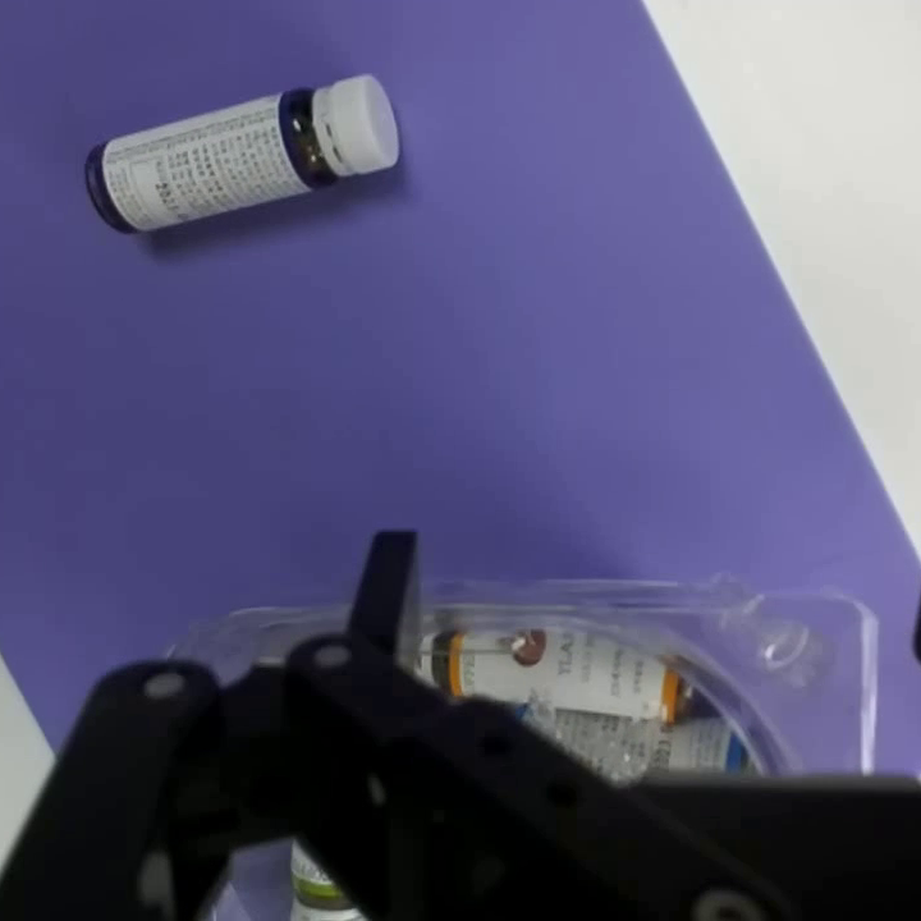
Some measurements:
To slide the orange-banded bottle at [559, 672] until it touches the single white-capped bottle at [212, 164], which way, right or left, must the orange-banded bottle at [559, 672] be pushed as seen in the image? Left
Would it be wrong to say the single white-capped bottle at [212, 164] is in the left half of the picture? No
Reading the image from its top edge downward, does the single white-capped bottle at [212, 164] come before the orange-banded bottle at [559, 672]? Yes
